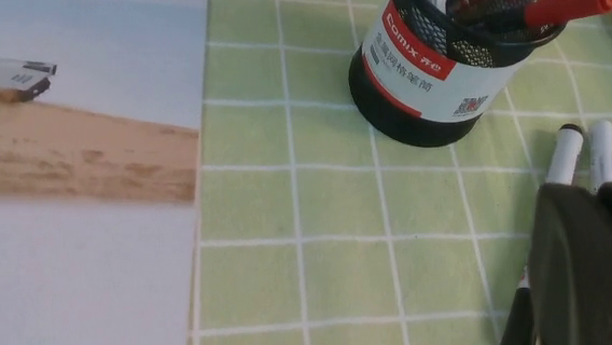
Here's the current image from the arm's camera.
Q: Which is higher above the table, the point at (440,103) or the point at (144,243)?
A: point at (440,103)
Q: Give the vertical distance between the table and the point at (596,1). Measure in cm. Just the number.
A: 12.3
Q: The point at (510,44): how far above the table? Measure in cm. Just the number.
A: 9.4
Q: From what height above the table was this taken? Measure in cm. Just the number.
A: 29.2
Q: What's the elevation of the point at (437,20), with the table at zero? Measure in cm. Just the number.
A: 9.5
